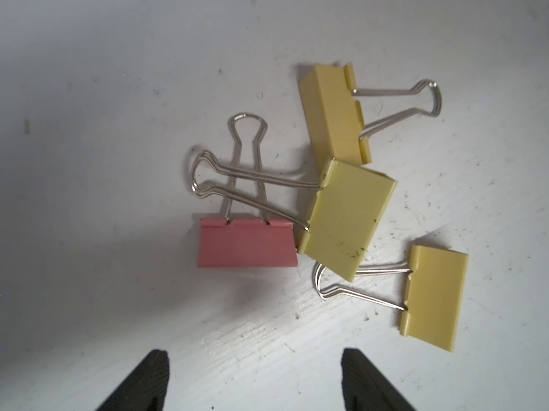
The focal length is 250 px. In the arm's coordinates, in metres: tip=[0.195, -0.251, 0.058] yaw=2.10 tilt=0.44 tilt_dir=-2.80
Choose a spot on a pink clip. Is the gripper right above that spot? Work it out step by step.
Pink clip: at (241, 243)
Going straight down, the gripper lands at: (248, 306)
Error right in the picture ≈ -0.004 m
Error up in the picture ≈ 0.037 m
Picture right, in the arm's axes = (cos(yaw), sin(yaw)) = (cos(2.10), sin(2.10)) = (-0.505, 0.863)
Picture up, in the arm's axes = (-sin(yaw), cos(yaw)) = (-0.863, -0.505)
Move = error right * picture right + error up * picture up = -0.004 * (-0.505, 0.863) + 0.037 * (-0.863, -0.505) = (-0.030, -0.022) m
New position = tip + move = (0.195, -0.251) + (-0.030, -0.022) = (0.165, -0.273) m
Distance to move = sqrt((-0.030)^2 + (-0.022)^2) = 0.037 m
Lined up (within 0.02 m)? 0.037 >= 0.02, so no
